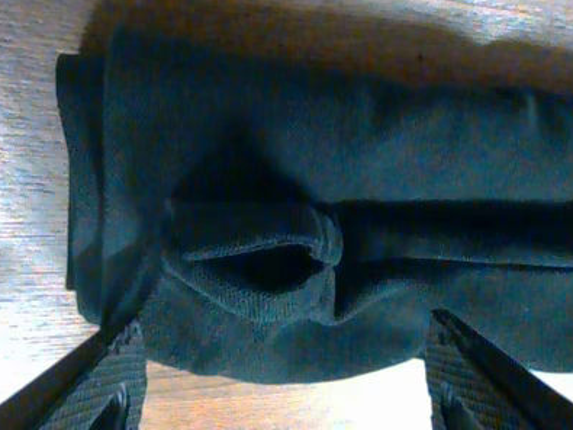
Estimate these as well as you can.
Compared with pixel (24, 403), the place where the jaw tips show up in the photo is higher.
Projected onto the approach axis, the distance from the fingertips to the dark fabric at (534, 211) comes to 5.3 centimetres.
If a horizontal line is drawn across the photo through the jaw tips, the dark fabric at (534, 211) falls above it.
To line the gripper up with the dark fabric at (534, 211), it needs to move 7.6 centimetres right.
